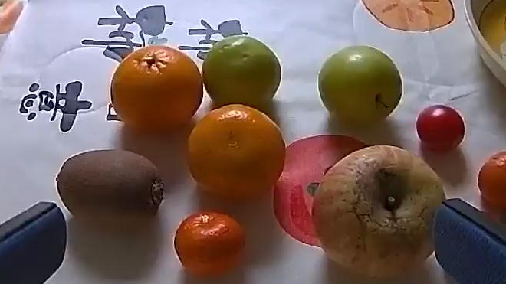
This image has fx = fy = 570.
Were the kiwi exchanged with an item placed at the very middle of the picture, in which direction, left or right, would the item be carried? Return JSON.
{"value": "left"}
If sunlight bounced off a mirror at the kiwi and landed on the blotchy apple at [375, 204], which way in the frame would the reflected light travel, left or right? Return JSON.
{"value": "right"}
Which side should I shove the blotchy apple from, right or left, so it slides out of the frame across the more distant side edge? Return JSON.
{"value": "right"}
